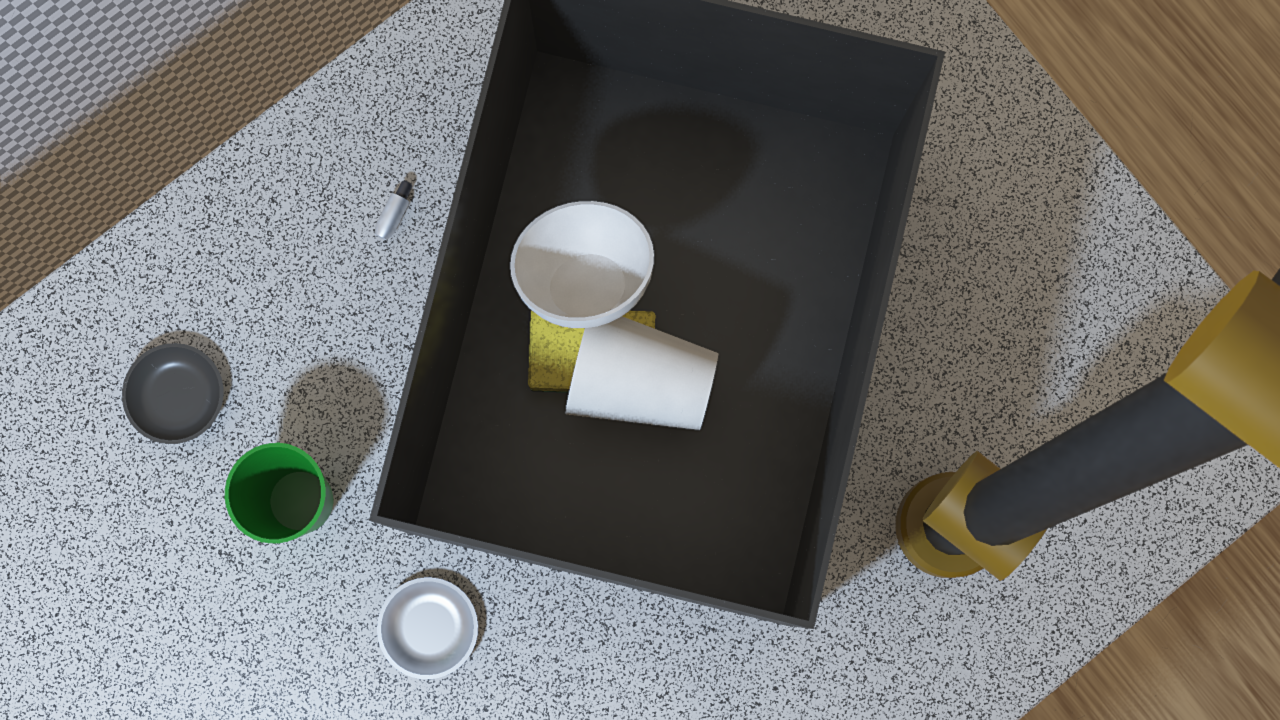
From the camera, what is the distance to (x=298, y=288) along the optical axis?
1.471m

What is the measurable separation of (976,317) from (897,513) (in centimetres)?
16.8

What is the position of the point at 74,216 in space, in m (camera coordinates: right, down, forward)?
(-0.619, -0.157, 2.050)

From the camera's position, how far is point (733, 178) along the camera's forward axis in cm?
148.2

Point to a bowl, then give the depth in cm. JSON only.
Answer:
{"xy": [582, 264], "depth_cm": 138.5}

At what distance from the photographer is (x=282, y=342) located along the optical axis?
4.809 feet

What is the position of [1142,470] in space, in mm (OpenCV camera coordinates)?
(250, 55, 932)

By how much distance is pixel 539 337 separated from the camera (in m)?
1.434

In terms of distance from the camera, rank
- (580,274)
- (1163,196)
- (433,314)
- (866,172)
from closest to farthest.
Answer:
(433,314)
(580,274)
(866,172)
(1163,196)

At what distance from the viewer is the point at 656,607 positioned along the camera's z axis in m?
1.440

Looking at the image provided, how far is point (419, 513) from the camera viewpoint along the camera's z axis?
144.6 centimetres

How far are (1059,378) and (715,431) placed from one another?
27.3 cm

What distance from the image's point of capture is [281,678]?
143.2cm

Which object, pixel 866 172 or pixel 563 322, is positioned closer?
pixel 563 322

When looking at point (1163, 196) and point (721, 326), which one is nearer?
point (721, 326)

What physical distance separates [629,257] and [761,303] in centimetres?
14.2

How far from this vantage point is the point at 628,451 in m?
1.453

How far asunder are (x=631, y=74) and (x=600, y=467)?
315 mm
